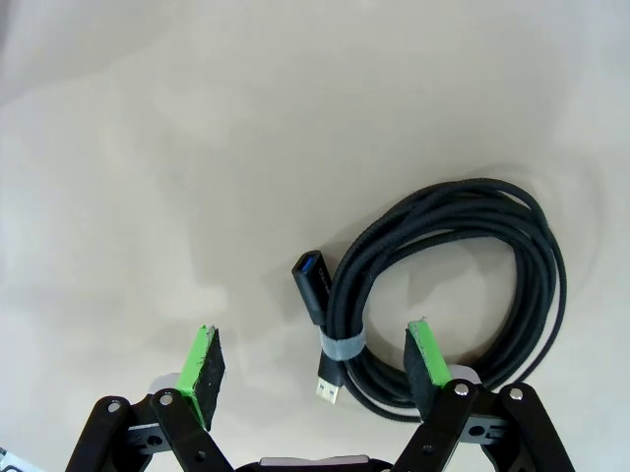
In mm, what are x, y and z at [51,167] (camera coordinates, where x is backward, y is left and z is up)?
(-143, 132, 38)

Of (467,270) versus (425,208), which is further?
(467,270)

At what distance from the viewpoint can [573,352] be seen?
18.7 cm

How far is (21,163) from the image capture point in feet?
0.463

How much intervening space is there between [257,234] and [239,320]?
46 millimetres

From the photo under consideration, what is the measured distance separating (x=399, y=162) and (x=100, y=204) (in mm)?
140

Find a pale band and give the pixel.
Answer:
[342, 344]

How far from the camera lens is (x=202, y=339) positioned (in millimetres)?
129

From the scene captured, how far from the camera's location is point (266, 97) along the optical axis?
13.7 centimetres

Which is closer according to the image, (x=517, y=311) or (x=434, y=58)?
(x=434, y=58)

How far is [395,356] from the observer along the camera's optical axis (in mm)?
180

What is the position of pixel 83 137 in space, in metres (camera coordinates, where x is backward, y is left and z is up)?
(-0.139, 0.109, 0.050)

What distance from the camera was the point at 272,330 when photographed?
0.173 meters

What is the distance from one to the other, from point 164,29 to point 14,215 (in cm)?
13.3

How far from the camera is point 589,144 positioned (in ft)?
0.464

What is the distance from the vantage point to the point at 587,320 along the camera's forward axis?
0.585ft

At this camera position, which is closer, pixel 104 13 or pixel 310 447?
pixel 104 13

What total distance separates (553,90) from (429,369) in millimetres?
140
